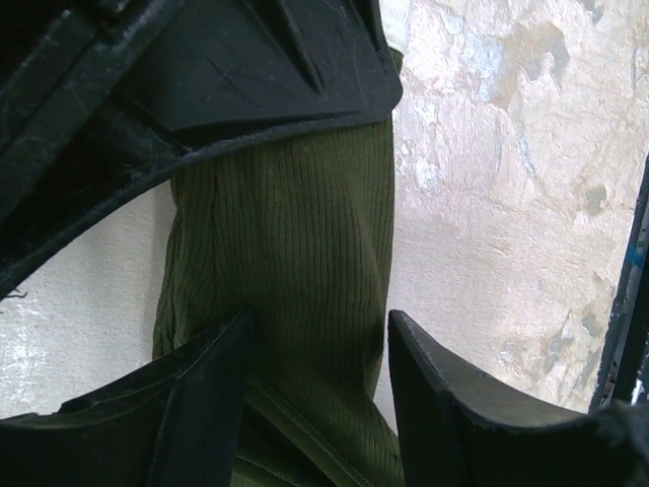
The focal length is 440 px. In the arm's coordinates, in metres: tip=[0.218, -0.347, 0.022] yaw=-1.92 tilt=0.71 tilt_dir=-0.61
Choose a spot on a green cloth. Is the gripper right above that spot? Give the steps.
Green cloth: at (280, 240)
Where the gripper would land: (319, 318)
Error right in the image ≈ -0.015 m
Error up in the image ≈ 0.029 m
Image right, in the arm's axes = (cos(yaw), sin(yaw)) = (cos(-1.92), sin(-1.92)) = (-0.342, -0.940)
Image up, in the arm's axes = (-sin(yaw), cos(yaw)) = (0.940, -0.342)
Move = error right × image right + error up × image up = -0.015 × (-0.342, -0.940) + 0.029 × (0.940, -0.342) = (0.032, 0.004) m
Goal = tip + move = (0.218, -0.347) + (0.032, 0.004) = (0.250, -0.343) m
Distance to move = √(0.032² + 0.004²) = 0.032 m
Lined up (within 0.02 m)? 0.032 ≥ 0.02, so no
